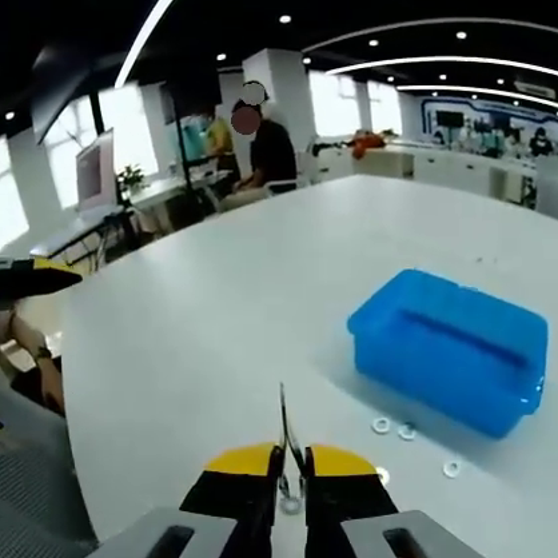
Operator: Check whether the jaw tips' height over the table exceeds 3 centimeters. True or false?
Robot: true
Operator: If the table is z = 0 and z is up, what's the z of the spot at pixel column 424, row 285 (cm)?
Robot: 4
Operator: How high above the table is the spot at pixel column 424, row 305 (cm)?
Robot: 2
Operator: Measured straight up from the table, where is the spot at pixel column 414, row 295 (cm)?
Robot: 3
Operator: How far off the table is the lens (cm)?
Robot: 19
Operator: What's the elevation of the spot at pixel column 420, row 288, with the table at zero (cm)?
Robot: 4
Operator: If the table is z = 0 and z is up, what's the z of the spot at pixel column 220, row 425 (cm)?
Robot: 0
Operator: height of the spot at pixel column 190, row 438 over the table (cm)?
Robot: 0
